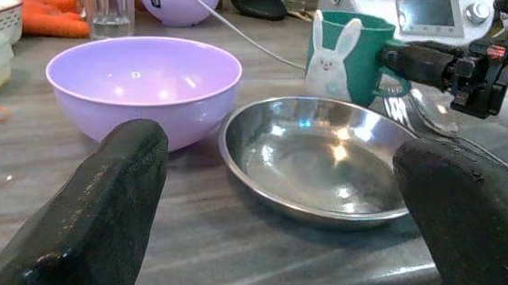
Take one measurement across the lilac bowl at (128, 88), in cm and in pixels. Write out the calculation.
Physical span ≈ 13.0 cm
Opposite edges: (47, 78), (233, 101)
Span in pixels = sqrt((233 - 47)^2 + (101 - 78)^2) = 187 px
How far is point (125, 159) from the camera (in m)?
0.075
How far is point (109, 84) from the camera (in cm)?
31.4
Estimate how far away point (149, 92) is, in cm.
32.9
